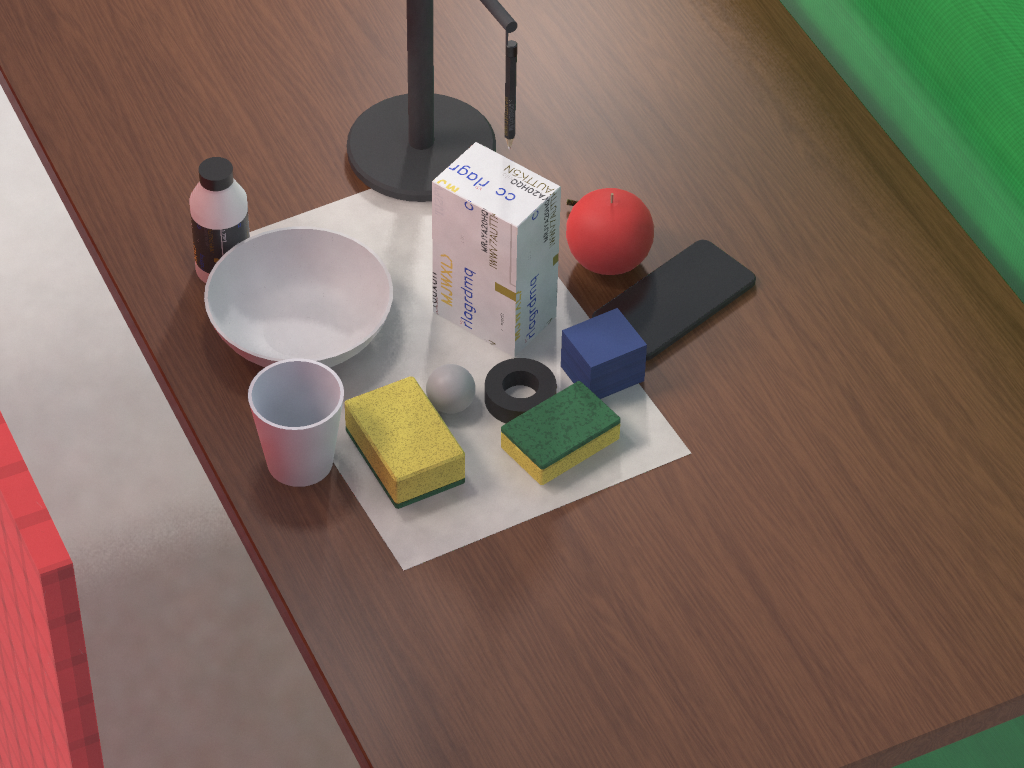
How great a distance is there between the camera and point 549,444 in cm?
251.9

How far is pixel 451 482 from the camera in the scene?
8.245 ft

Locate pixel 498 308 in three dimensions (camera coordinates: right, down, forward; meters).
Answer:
(-0.012, -0.066, 2.590)

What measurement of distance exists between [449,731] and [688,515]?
298 mm

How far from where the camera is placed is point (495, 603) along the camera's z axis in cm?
244.0

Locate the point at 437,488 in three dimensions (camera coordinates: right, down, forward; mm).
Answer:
(-63, 88, 2509)

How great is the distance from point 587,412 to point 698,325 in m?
0.165

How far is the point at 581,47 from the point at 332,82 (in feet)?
0.806

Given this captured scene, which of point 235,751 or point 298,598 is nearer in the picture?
point 298,598

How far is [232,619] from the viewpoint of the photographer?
359.0cm

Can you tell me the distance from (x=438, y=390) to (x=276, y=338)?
0.171m

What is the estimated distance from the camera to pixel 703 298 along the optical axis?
2.662 m

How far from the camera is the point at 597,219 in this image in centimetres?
264.2

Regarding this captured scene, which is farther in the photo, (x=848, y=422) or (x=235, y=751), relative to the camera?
(x=235, y=751)

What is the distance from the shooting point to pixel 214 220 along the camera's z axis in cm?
261.2

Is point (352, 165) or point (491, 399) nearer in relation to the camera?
point (491, 399)

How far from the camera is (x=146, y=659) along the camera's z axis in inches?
139.70
